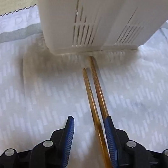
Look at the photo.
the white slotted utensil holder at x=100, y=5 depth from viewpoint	87 mm.
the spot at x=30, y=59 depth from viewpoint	153 mm.
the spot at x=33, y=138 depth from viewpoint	126 mm.
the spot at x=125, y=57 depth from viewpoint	171 mm.
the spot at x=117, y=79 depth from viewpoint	160 mm.
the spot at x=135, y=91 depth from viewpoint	158 mm.
